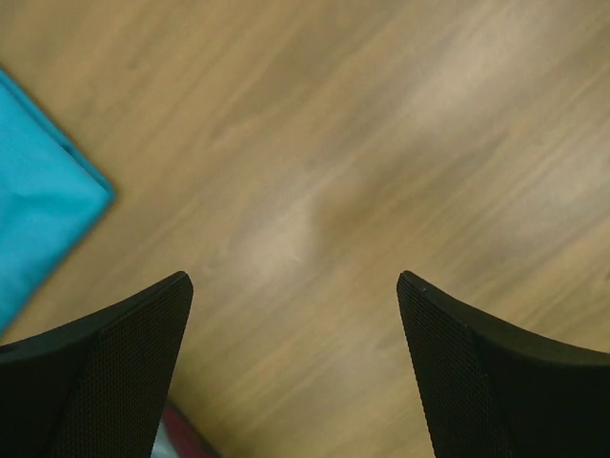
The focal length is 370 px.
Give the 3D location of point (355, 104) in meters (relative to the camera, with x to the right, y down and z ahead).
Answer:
(0.038, -0.101, 0.290)

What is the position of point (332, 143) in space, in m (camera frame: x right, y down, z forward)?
(0.019, -0.072, 0.296)

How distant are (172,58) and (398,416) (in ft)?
1.168

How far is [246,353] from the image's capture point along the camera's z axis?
331mm

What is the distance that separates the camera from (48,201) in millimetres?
330

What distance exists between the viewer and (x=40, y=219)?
0.331 m

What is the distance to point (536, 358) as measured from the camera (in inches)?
2.57

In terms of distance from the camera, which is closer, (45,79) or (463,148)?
(463,148)

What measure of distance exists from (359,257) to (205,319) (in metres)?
0.148

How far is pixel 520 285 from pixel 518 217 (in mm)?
54

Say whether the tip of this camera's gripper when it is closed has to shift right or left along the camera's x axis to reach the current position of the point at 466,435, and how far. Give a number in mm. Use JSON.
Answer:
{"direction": "right", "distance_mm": 43}

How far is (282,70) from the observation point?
29.4 cm

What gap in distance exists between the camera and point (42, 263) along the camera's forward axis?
1.110 feet

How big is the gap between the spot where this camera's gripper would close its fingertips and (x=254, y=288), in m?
0.179

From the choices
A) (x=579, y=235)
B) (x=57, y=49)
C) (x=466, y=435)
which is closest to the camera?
(x=466, y=435)

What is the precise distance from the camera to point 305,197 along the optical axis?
0.305 m

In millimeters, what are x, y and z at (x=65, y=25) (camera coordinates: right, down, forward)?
(-206, -178, 314)

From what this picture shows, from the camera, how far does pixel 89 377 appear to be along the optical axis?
81 millimetres

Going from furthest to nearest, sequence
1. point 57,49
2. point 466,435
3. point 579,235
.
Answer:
point 57,49
point 579,235
point 466,435

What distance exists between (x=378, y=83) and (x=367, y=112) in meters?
0.023

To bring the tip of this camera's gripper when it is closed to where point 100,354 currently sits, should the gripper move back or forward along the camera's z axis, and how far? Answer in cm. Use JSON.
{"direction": "back", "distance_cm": 6.4}

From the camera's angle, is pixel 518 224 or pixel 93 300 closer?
pixel 518 224

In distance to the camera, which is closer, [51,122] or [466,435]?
[466,435]

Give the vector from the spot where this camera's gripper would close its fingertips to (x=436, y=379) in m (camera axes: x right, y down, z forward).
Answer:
(0.043, 0.025, -0.043)

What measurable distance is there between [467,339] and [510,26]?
0.902 feet

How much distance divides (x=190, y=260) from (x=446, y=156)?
229 millimetres

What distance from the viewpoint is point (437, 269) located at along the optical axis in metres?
0.297
